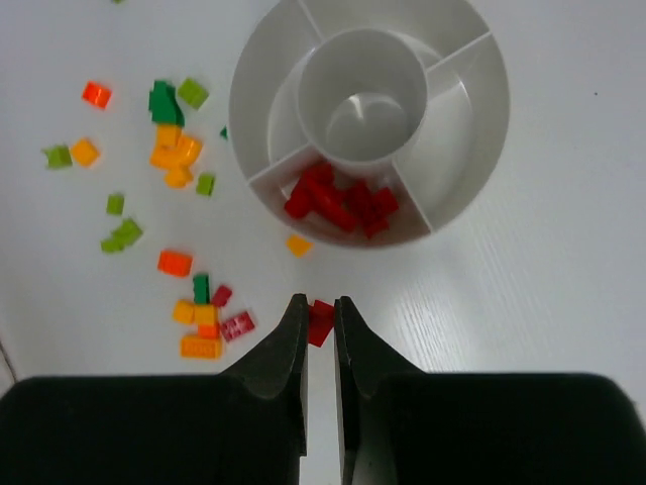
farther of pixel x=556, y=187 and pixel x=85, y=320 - pixel x=85, y=320
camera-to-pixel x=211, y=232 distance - 0.319 m
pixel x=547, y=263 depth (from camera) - 0.288 m
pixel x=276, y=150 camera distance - 0.282 m
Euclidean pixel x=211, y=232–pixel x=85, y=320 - 0.139 m
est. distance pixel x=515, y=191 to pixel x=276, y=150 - 0.175 m
